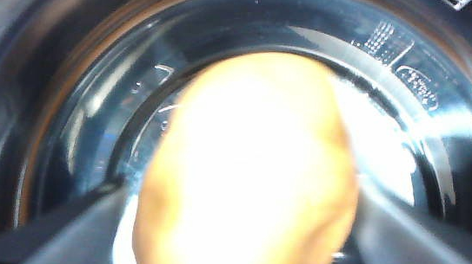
Your fingertips get to the potato at (247, 178) if you move the hand 0.2 cm to the right, 2.6 cm up and 3.9 cm back.
The off-center distance of the pot at (35, 31) from the gripper centerline is 6.6 cm to the left.
Relative to the camera, the pot at (35, 31) sits at a depth of 12.8 cm.
To point right at the pot at (35, 31), the image-frame shift for the gripper is up.
